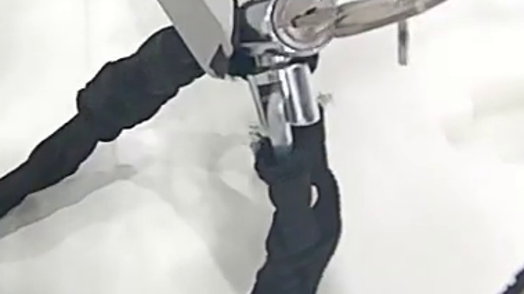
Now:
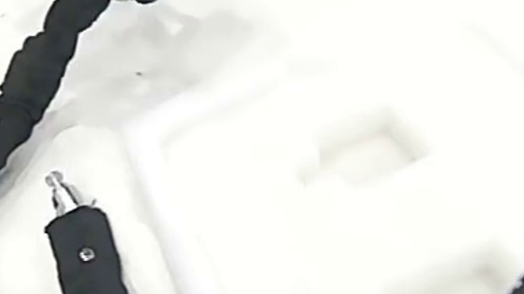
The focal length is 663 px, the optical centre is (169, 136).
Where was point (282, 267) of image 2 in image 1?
[405, 225]
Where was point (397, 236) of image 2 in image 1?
out of view
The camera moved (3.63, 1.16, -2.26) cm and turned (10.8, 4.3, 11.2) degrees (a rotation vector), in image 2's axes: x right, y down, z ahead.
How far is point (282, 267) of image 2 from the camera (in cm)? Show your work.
In image 1: (405, 225)
Lens distortion: small
Corrected for the turn = (405, 225) rotated by (-10.8, -4.3, -11.2) degrees = (383, 308)
Parallax in x = 383 - 282 = 101 px
Pixels from centre = 383 - 169 = 214 px
Depth = (focal length * move right - pixels from centre * move ahead) / parallax = (663 * 3.63 - 214 * (-2.26)) / 101 = (2406.69 - (-483.64)) / 101 = 2890.33 / 101 = 28.6 cm
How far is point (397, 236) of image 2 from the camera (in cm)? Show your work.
In image 1: out of view, so can't triangulate
Estimated depth ~ 28.0 cm
